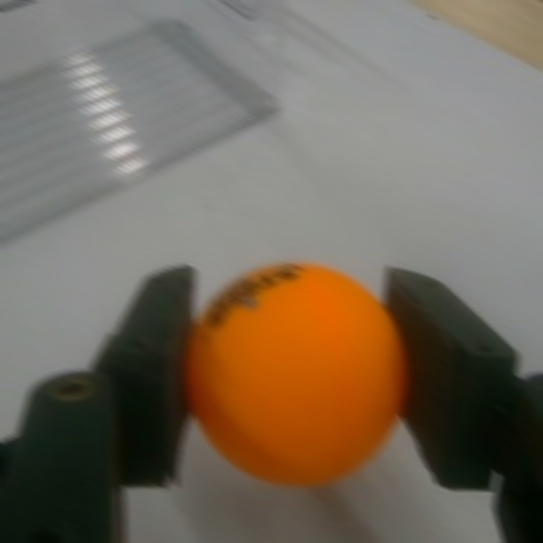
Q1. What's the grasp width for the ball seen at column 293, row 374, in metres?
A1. 0.035

